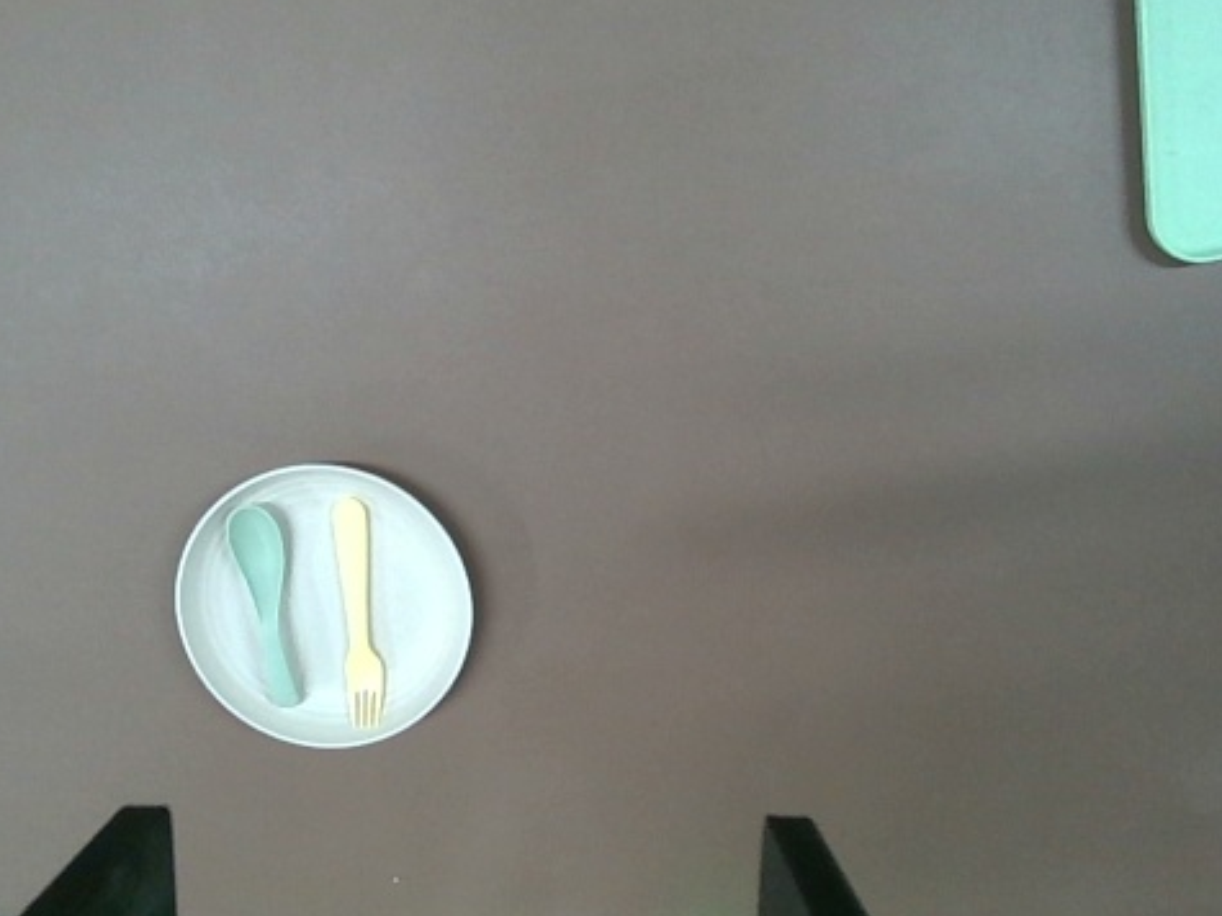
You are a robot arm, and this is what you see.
**Question:** Looking at the plate seen at [325, 608], how wide is it in cm?
**Answer:** 20.0

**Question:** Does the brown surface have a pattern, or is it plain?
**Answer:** Plain, with no pattern

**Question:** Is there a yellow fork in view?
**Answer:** Yes, there is a pale yellow fork lying on the round plate.

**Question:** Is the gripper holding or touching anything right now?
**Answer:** No, the gripper is open and isn't holding anything.

